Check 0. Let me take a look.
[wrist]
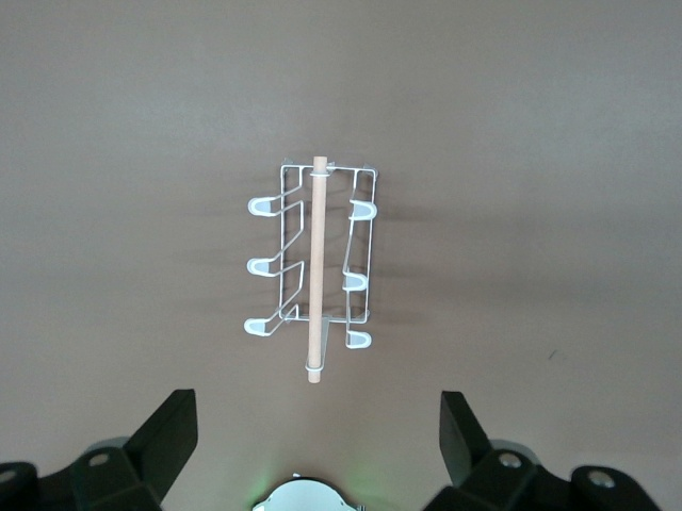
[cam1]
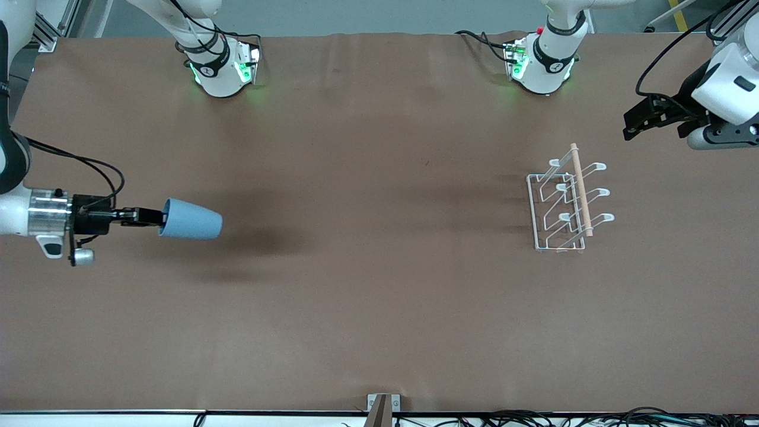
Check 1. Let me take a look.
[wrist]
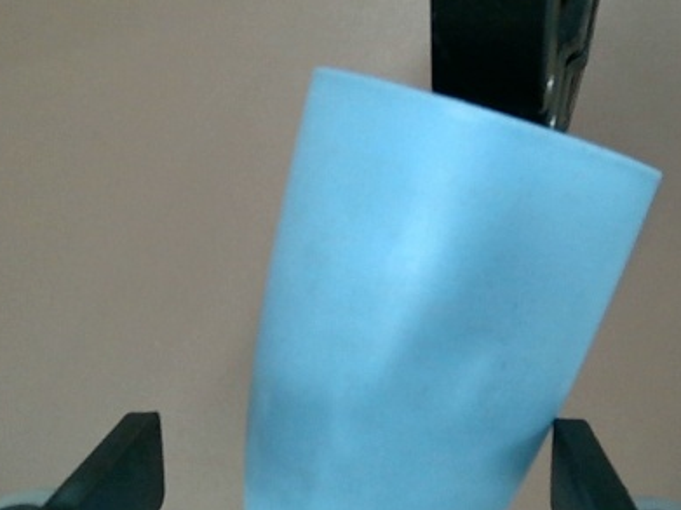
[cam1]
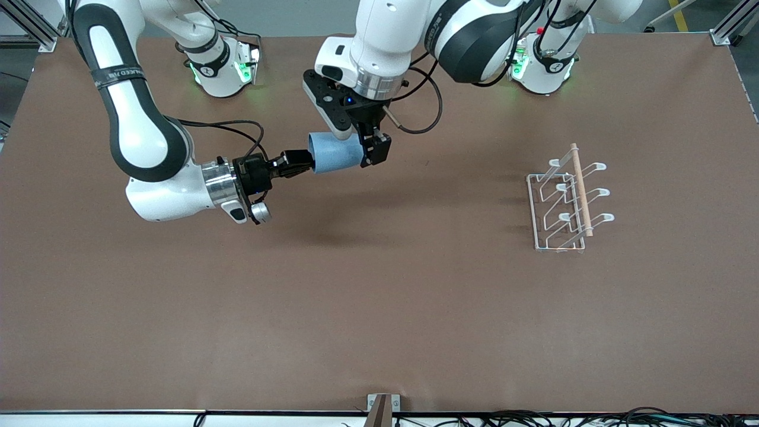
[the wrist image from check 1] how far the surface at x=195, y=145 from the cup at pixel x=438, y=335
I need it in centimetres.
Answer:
46.2
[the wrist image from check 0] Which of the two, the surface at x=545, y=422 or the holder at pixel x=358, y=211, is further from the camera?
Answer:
surface at x=545, y=422
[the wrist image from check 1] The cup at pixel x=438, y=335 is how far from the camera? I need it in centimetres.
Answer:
12.6
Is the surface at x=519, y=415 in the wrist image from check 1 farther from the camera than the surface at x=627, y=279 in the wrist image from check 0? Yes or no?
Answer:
no
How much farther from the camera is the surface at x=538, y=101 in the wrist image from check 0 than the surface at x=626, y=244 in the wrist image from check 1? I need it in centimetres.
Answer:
42.5
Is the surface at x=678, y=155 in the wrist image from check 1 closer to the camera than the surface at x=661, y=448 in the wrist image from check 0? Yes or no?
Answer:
yes
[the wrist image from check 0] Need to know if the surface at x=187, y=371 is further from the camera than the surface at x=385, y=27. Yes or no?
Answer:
yes
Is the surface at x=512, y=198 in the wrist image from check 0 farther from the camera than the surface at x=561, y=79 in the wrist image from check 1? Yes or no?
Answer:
yes
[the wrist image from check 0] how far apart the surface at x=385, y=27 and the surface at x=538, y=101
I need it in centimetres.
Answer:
23.0
